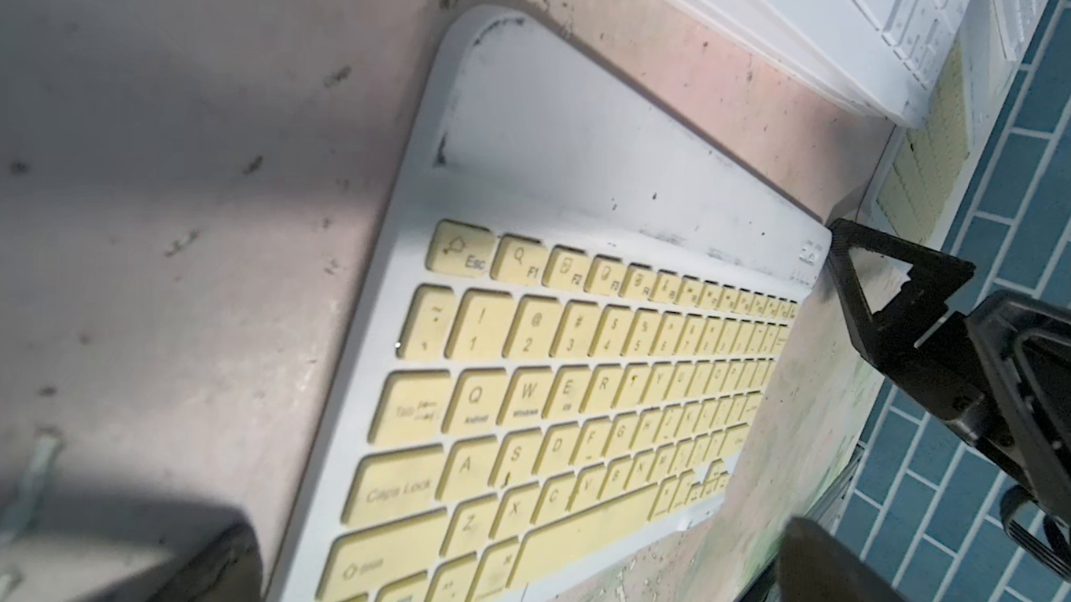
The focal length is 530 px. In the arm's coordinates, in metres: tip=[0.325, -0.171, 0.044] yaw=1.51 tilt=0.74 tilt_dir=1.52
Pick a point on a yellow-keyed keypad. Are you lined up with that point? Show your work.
Yellow-keyed keypad: at (567, 417)
Spot straight below the gripper: (440, 438)
Error right in the image ≈ 0.039 m
Error up in the image ≈ -0.021 m (measured parallel to the ground, though from here the point appears above the landing spot)
Image right, in the arm's axes = (cos(yaw), sin(yaw)) = (cos(1.51), sin(1.51)) = (0.061, 0.998)
Image up, in the arm's axes = (-sin(yaw), cos(yaw)) = (-0.998, 0.061)
Move = error right × image right + error up × image up = 0.039 × (0.061, 0.998) + (-0.021) × (-0.998, 0.061) = (0.023, 0.038) m
Goal = tip + move = (0.325, -0.171) + (0.023, 0.038) = (0.348, -0.133) m
Length of the move = √(0.023² + 0.038²) = 0.044 m
Lined up (within 0.02 m)? 0.044 ≥ 0.02, so no
